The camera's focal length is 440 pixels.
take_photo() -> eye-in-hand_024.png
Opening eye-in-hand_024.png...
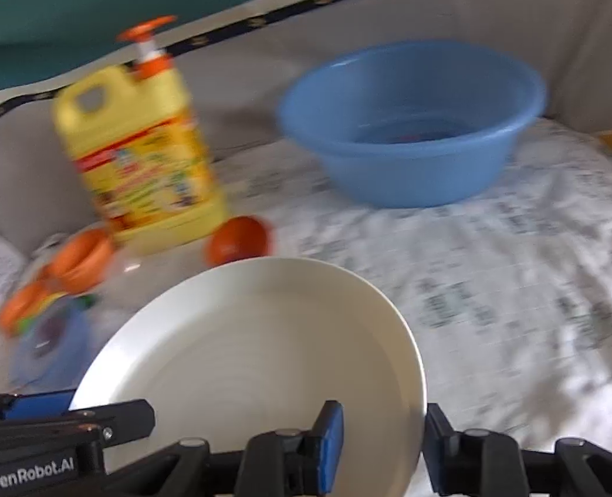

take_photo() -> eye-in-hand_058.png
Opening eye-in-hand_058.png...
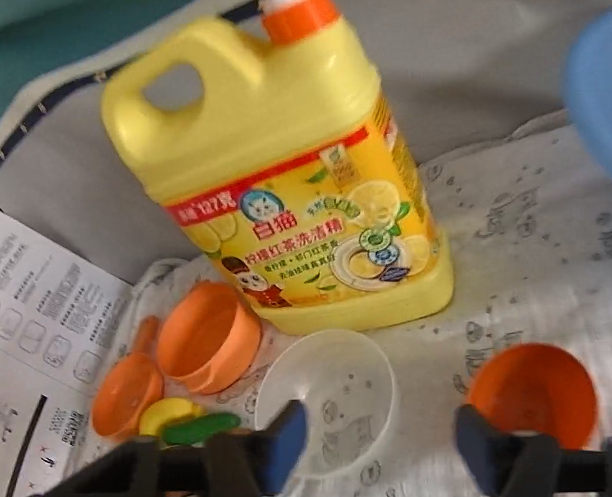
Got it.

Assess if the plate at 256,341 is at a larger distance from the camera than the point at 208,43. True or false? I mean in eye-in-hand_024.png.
false
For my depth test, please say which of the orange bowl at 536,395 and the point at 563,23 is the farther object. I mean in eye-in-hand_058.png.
the point at 563,23
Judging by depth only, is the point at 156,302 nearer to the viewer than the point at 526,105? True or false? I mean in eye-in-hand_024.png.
true
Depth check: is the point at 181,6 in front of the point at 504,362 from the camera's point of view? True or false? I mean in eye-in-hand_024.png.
false
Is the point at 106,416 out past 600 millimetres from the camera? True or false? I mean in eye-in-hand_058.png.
false
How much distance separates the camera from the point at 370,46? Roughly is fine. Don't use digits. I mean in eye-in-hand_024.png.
five hundred twenty-six millimetres
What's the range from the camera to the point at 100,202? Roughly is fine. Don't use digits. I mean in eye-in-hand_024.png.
four hundred eighty millimetres
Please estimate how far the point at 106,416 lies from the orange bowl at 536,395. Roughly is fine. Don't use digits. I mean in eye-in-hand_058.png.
three hundred eighty-four millimetres
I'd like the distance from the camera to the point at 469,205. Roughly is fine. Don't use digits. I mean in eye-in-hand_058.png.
three hundred four millimetres
